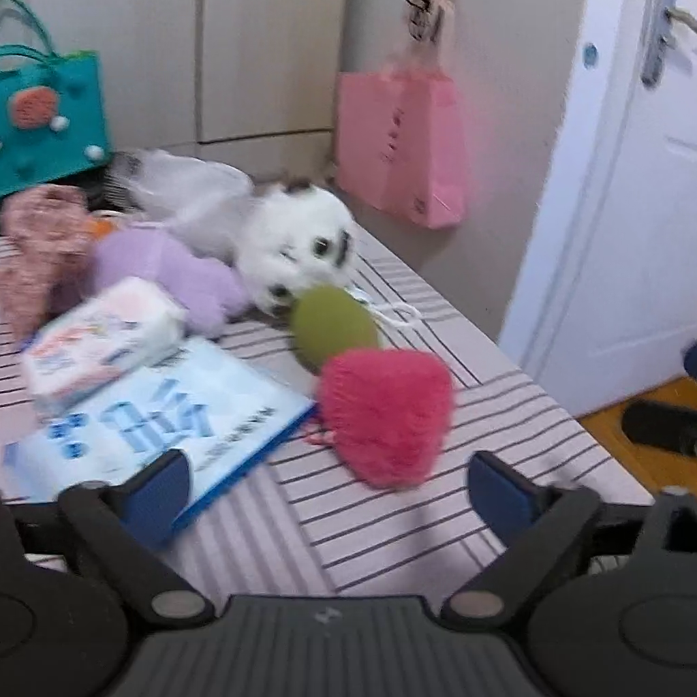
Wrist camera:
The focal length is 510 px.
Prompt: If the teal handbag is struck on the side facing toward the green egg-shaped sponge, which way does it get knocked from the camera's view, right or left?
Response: Left.

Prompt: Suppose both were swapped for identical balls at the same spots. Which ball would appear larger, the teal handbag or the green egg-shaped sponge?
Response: The green egg-shaped sponge.

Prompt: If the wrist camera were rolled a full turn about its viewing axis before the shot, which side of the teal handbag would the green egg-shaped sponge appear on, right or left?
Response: Right.

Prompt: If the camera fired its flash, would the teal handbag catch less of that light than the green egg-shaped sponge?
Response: Yes.

